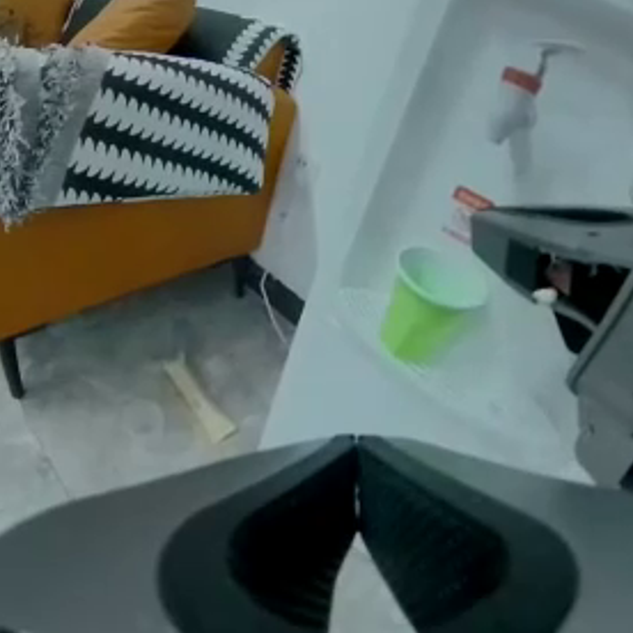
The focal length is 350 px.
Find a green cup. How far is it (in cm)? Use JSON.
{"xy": [416, 315], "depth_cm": 25.8}
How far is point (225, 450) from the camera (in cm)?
56.1
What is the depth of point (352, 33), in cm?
56.8
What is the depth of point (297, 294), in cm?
82.8
